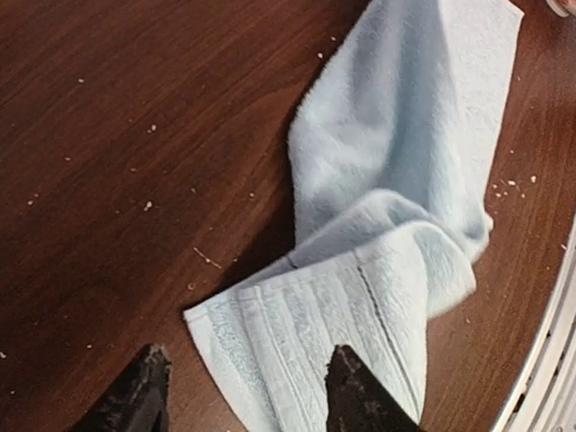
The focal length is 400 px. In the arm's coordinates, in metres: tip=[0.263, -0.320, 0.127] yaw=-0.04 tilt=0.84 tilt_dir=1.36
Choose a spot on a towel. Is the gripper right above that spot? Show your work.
Towel: pixel (394, 131)
Going straight down, the gripper lands at: (205, 340)
Gap right in the image ≈ 0.121 m
Gap up in the image ≈ 0.129 m
Image right, in the arm's axes = (cos(yaw), sin(yaw)) = (cos(-0.04), sin(-0.04)) = (0.999, -0.040)
Image up, in the arm's axes = (-sin(yaw), cos(yaw)) = (0.040, 0.999)
Move = gap right × image right + gap up × image up = 0.121 × (0.999, -0.040) + 0.129 × (0.040, 0.999) = (0.126, 0.124) m
Goal = tip + move = (0.263, -0.320) + (0.126, 0.124) = (0.389, -0.196) m
Distance to move = √(0.126² + 0.124²) = 0.177 m
Lined up (within 0.02 m)? 0.177 ≥ 0.02, so no
